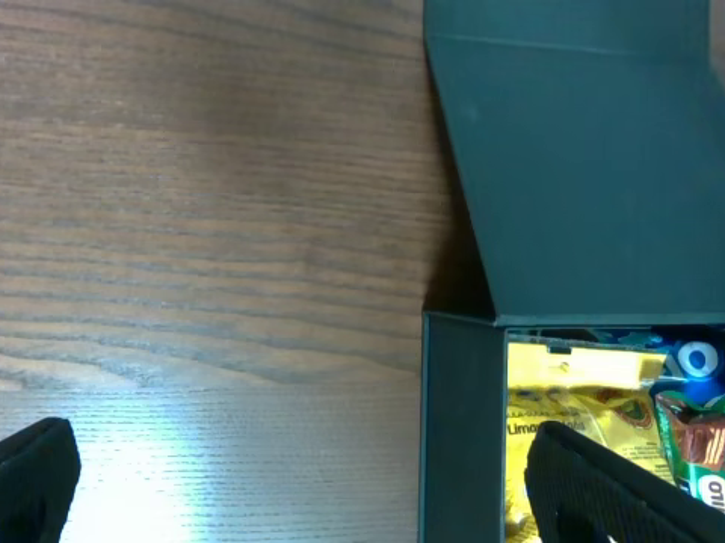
I want a half-size crop that includes the yellow packet at (607, 412). Which half do I discard, right or left? left
Swinging the camera to the right, is the lid lost from view earlier or later than the middle of the current shot? later
After turning this image 90 degrees to the right, is the lid in the top or bottom half? bottom
If the gripper needs to reach the yellow packet at (607, 412), does it go left or right from the camera's viewpoint? right
After a quarter turn clockwise of the image, which of the green packet at (695, 427) or the lid lies closer to the left edge? the green packet
